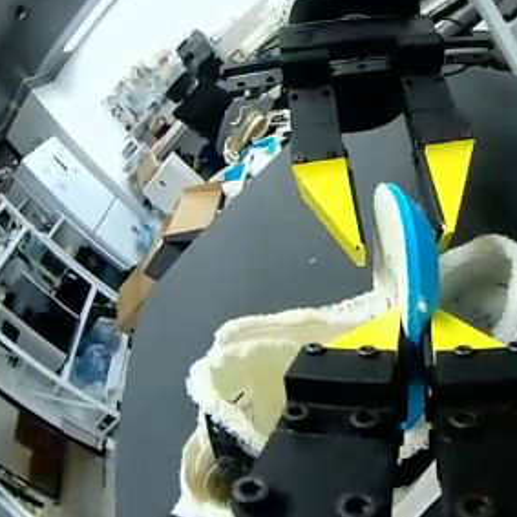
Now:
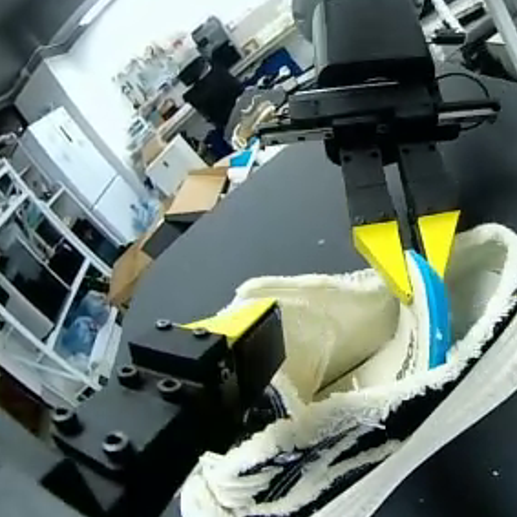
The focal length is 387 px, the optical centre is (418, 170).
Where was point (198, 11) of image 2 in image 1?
[181, 26]
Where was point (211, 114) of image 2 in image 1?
[202, 128]
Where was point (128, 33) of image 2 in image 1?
[113, 55]
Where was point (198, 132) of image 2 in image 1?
[192, 148]
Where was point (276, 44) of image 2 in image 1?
[262, 52]
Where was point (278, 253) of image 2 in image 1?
[271, 273]
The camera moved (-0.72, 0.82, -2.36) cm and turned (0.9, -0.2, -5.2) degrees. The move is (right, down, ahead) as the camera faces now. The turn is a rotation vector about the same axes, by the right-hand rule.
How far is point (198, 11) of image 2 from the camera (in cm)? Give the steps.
Match in image 1: (181, 26)
Lens distortion: too large to triangulate
Depth by eye ≈ 363.3 cm
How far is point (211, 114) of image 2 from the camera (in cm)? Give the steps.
Match in image 1: (202, 128)
Lens distortion: too large to triangulate
Depth by eye ≈ 299.8 cm
